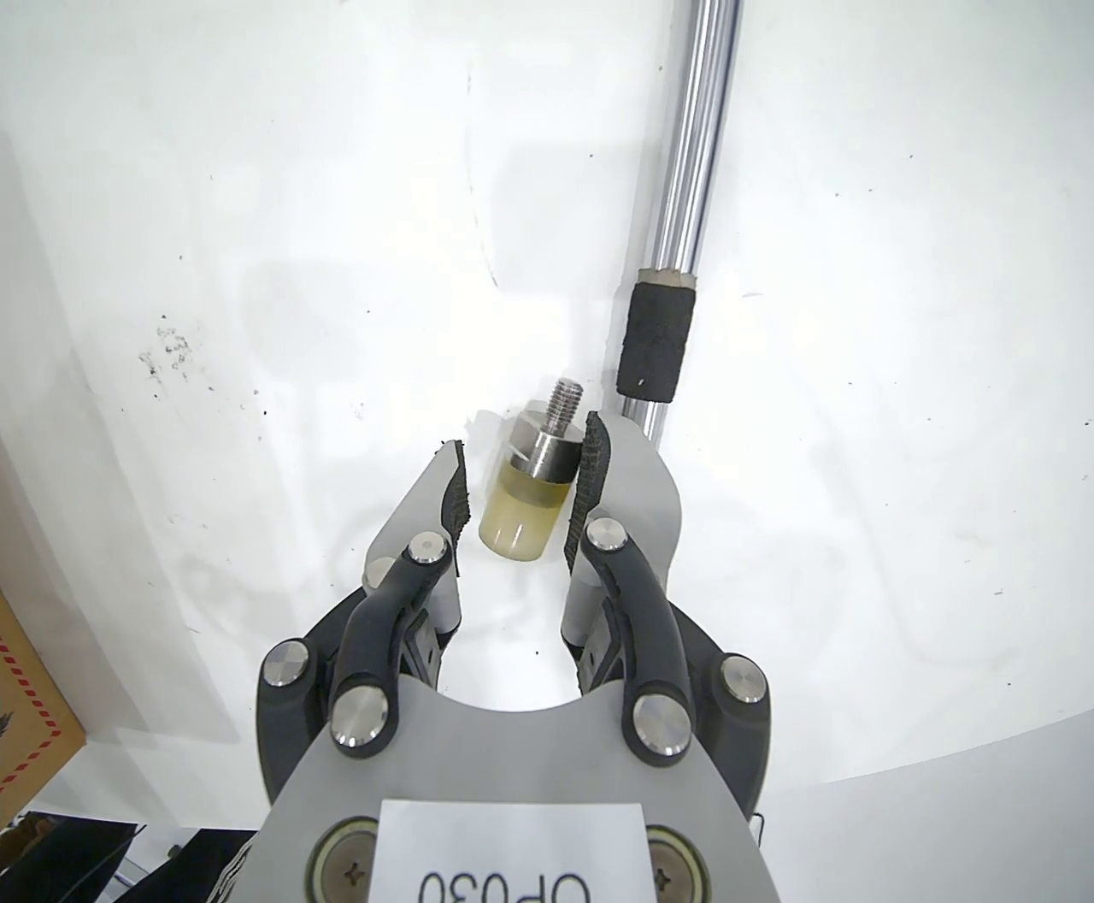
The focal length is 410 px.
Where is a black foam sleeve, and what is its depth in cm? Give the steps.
Pixel: (656, 332)
Opposite edges: (645, 400), (665, 285)
Apparent size = sqrt((665 - 645)**2 + (400 - 285)**2) = 117 px
Real size ~ 3.3 cm
Distance = focal length * real size / apparent size = 410 * 3.3 / 117 = 11.6 cm
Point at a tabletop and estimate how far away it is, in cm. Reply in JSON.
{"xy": [257, 213], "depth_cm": 13.1}
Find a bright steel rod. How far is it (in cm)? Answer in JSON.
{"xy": [696, 126], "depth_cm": 10.5}
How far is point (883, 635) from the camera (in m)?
0.159
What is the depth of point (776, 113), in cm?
11.0
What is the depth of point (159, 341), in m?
0.148
